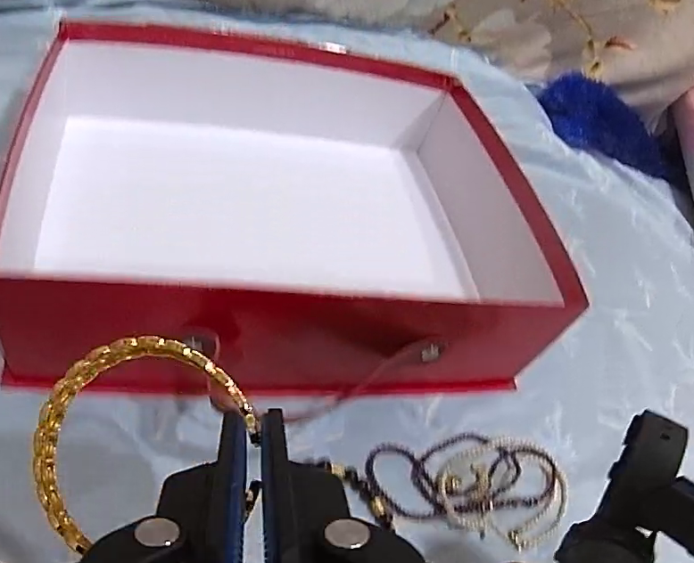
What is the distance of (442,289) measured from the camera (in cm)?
40.3

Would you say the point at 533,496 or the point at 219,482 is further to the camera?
the point at 533,496

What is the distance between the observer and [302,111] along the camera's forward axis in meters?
0.441

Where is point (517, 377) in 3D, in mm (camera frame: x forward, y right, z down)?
(379, 124, 68)

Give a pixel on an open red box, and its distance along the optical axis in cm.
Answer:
[254,338], 25.5 cm

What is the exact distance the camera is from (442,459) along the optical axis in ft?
1.030

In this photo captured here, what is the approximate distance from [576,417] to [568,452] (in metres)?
0.033

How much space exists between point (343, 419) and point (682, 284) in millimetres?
491

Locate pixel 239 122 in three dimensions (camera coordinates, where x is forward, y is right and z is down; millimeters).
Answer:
(436, -87, -133)

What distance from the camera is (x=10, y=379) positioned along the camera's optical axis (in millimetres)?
247

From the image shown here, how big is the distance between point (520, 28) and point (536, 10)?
0.034m

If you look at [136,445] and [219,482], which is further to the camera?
[136,445]

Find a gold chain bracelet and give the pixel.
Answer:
[53,426]

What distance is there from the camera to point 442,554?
0.274 m

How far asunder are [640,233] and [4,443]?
0.658 m

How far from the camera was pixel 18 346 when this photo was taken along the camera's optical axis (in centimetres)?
22.4

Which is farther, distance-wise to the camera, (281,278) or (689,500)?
(281,278)

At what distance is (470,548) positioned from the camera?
0.924 ft

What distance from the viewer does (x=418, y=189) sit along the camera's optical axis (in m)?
0.471
